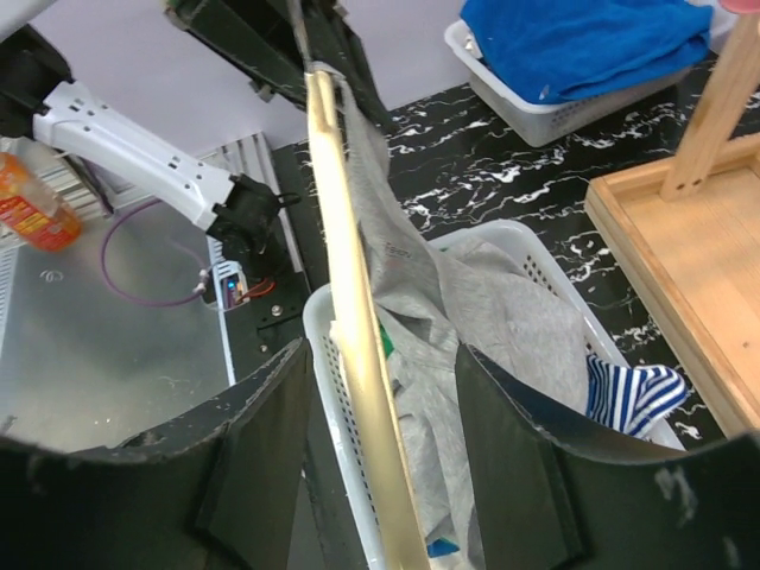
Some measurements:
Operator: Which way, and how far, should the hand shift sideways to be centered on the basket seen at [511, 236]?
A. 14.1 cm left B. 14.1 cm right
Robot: B. 14.1 cm right
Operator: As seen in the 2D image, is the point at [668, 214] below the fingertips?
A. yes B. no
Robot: B. no
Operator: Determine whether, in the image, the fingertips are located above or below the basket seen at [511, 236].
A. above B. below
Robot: B. below
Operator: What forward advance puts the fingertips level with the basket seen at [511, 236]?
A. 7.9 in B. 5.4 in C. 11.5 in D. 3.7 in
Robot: C. 11.5 in
